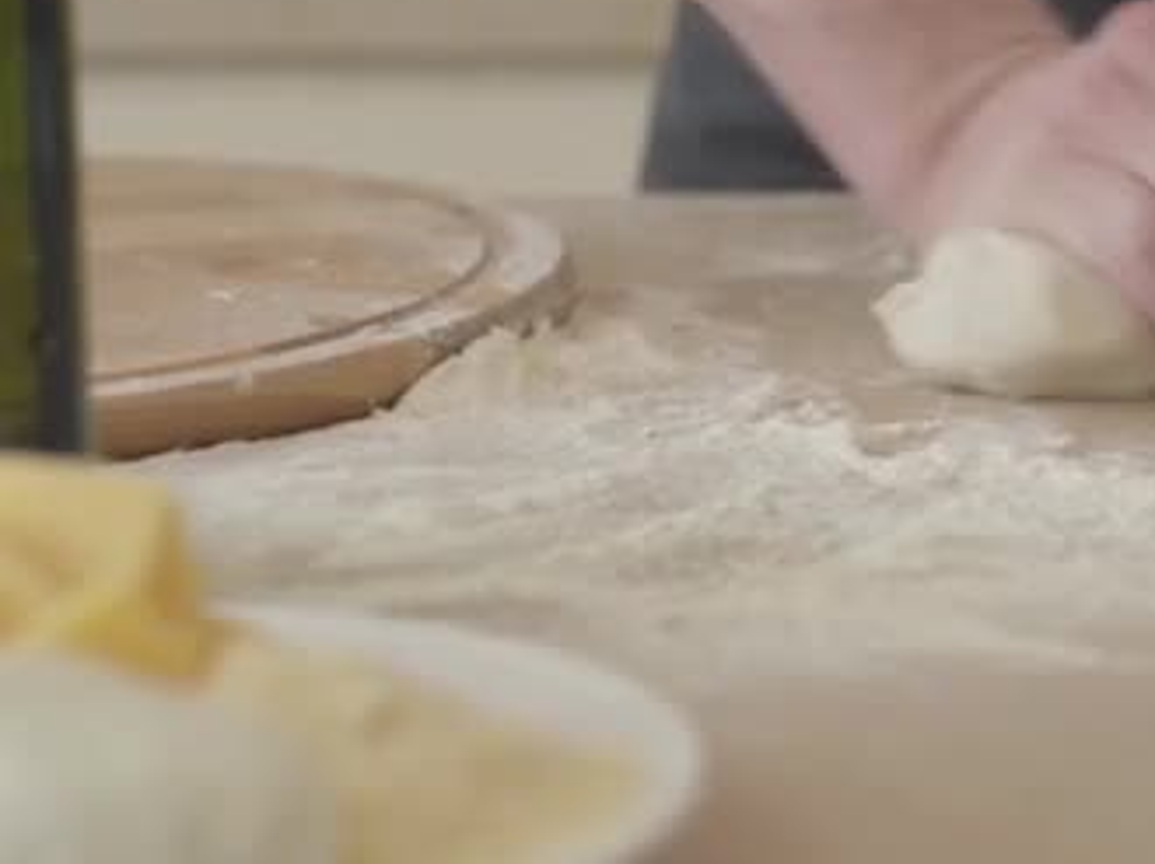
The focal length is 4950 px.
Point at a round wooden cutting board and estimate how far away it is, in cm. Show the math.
Pixel: (285, 295)
Edges: (89, 320), (565, 264)
Size in pixels = sqrt((565 - 89)^2 + (320 - 264)^2) = 479 px
True size: about 14.4 cm
Distance from the camera = focal length * true size / size in pixels = 4950 * 14.4 / 479 = 148.8 cm
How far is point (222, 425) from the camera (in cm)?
135.6
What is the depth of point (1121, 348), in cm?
139.9
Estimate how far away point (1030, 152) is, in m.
1.431
